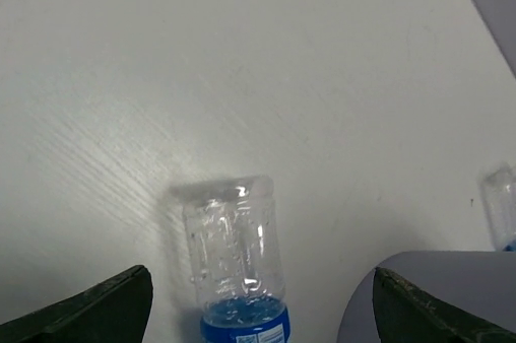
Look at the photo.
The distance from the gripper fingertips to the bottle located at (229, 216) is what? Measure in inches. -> 6.7
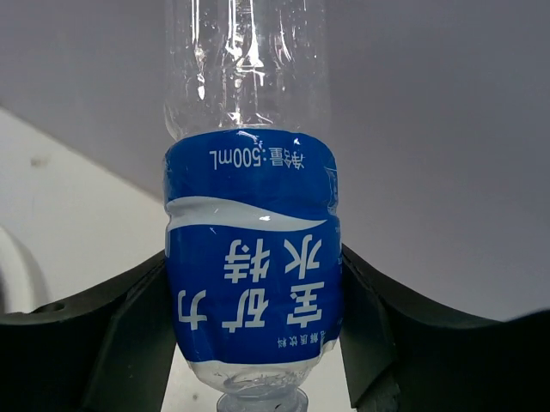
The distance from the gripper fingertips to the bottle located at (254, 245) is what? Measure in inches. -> 2.1
